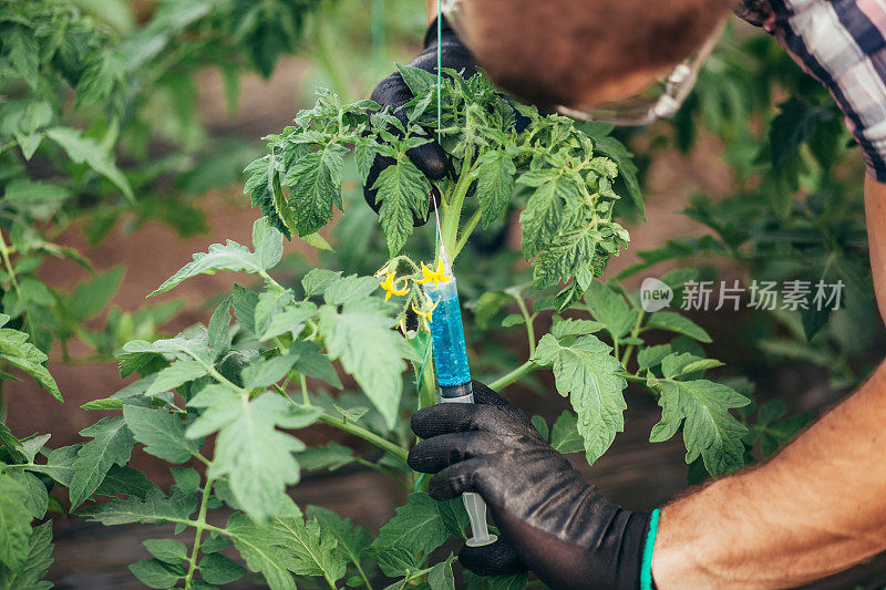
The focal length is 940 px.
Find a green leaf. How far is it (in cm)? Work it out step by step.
Pixel: (233, 257)
Opposite edges: (147, 296), (282, 238)
Size in pixels = sqrt((282 - 147)**2 + (296 - 238)**2) = 147 px
Physical size ~ 9.6 cm
Depth = focal length * physical size / size in pixels = 940 * 9.6 / 147 = 61.4 cm
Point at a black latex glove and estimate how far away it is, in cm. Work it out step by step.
Pixel: (403, 94)
Opposite edges: (377, 211), (445, 19)
Size in pixels = sqrt((445 - 377)**2 + (211 - 19)**2) = 204 px
Physical size ~ 14.9 cm
Depth = focal length * physical size / size in pixels = 940 * 14.9 / 204 = 68.7 cm
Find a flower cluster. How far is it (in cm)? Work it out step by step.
Pixel: (412, 289)
Opposite edges: (375, 276), (451, 279)
Size in pixels = sqrt((451 - 375)**2 + (279 - 276)**2) = 76 px
Physical size ~ 4.9 cm
Depth = focal length * physical size / size in pixels = 940 * 4.9 / 76 = 60.6 cm
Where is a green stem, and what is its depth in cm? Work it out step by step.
Pixel: (356, 431)
Opposite edges: (274, 387), (408, 455)
Size in pixels = sqrt((408 - 274)**2 + (455 - 387)**2) = 150 px
Physical size ~ 10.7 cm
Depth = focal length * physical size / size in pixels = 940 * 10.7 / 150 = 67.1 cm
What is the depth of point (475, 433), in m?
0.644
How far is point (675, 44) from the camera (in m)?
0.514
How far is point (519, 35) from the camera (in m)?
0.510
